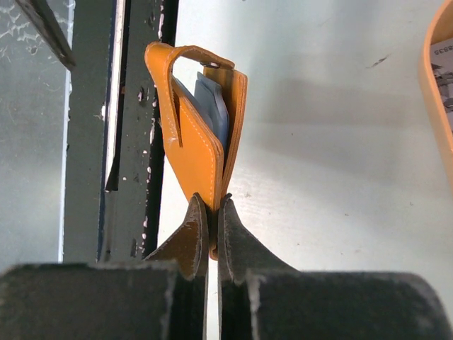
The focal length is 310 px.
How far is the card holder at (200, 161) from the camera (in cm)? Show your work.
True span: about 6.4 cm
Opposite edges: (190, 46), (223, 196)
Apparent span = sqrt((223 - 190)^2 + (196 - 46)^2) = 154 px
Distance from the camera = focal length * true span / apparent span = 310 * 6.4 / 154 = 12.9 cm
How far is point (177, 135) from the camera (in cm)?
13.9
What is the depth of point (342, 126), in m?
0.214
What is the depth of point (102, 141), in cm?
31.6
